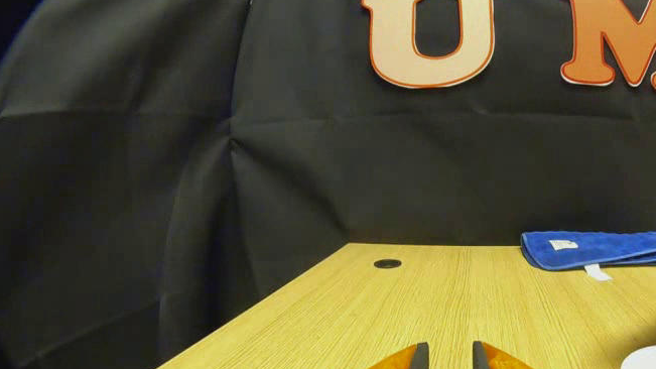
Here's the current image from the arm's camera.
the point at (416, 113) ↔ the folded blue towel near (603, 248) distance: 51.9 centimetres
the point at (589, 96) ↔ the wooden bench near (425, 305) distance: 57.1 centimetres
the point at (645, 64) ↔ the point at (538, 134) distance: 32.4 centimetres
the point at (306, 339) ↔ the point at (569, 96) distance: 68.4 centimetres
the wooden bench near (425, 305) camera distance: 42.4 centimetres
